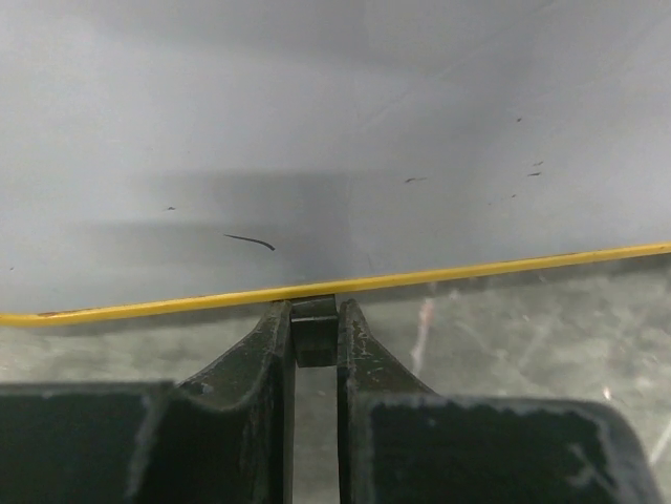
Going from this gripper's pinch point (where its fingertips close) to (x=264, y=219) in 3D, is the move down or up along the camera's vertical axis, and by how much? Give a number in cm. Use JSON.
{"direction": "up", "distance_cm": 2.9}

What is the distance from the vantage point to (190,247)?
0.493ft

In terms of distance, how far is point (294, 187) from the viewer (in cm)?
15.1

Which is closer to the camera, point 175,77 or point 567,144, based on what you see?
point 175,77

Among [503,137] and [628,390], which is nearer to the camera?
[503,137]

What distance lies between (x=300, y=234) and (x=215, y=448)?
0.11 m

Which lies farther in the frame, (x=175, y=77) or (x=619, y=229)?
(x=619, y=229)

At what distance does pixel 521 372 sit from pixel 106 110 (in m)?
0.17

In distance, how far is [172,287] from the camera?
150 mm

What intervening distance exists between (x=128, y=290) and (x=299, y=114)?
79 millimetres

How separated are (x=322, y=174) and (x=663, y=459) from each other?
18.8 centimetres

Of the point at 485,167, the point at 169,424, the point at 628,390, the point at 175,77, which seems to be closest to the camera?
the point at 169,424

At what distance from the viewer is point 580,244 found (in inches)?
6.41

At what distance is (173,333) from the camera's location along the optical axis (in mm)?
149

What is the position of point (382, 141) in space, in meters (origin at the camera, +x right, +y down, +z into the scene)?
(0.016, -0.037, 0.151)

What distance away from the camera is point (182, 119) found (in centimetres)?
14.0

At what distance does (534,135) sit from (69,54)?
5.88 inches

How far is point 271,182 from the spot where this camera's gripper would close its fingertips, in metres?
0.04

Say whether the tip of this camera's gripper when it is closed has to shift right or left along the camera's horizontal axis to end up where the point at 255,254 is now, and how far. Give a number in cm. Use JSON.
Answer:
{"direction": "left", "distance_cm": 2.3}

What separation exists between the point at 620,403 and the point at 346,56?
0.17m

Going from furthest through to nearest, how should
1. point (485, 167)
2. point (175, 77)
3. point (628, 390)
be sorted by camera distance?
point (628, 390), point (485, 167), point (175, 77)

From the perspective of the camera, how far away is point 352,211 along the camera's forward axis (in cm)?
15.4

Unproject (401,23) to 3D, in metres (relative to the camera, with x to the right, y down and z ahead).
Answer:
(0.020, -0.070, 0.138)

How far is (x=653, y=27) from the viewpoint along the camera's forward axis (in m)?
0.15

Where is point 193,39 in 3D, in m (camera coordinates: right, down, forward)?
(-0.041, -0.062, 0.132)

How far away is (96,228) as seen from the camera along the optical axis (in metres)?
0.14

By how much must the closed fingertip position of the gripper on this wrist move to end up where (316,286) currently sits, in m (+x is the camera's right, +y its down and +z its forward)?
(-0.002, -0.007, 0.005)
